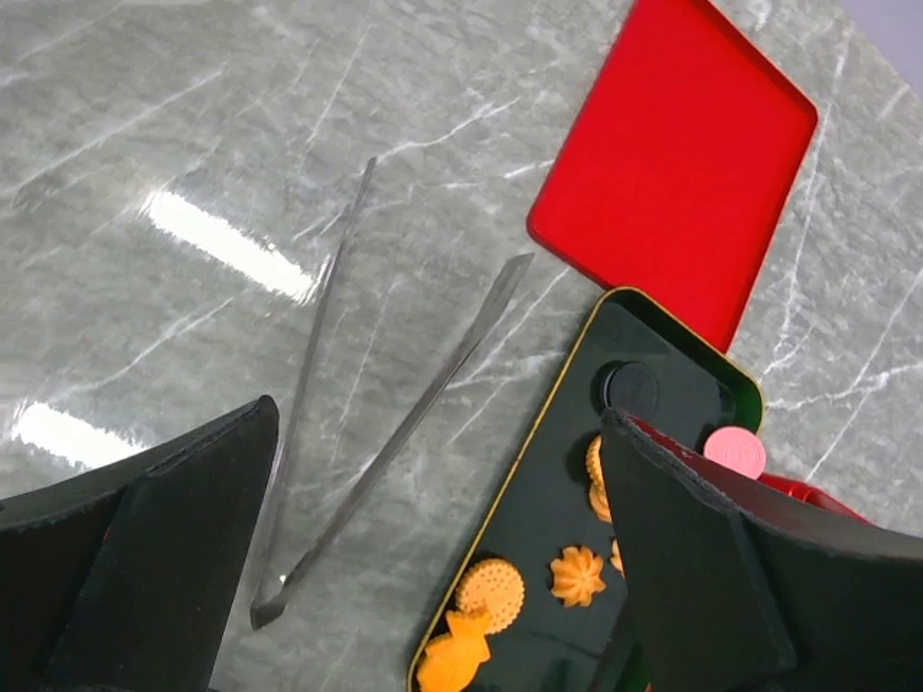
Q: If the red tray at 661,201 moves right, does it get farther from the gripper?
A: Yes.
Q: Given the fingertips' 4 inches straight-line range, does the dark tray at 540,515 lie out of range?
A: Yes.
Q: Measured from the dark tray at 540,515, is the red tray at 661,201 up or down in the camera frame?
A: Up.
